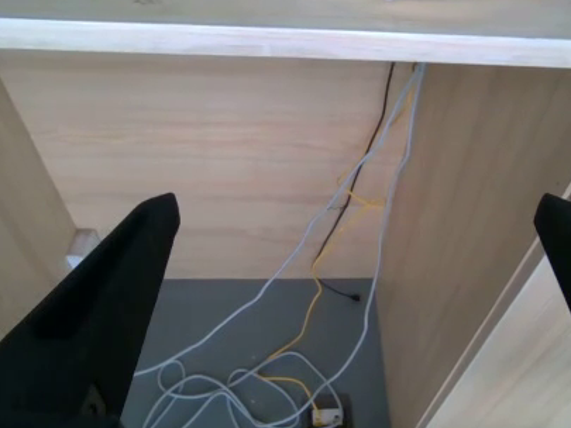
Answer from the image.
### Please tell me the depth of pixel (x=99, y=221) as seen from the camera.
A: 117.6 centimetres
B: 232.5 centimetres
A

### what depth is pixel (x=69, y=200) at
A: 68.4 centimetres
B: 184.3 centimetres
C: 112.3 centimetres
C

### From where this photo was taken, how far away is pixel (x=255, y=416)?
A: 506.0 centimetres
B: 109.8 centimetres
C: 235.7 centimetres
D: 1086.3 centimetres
B

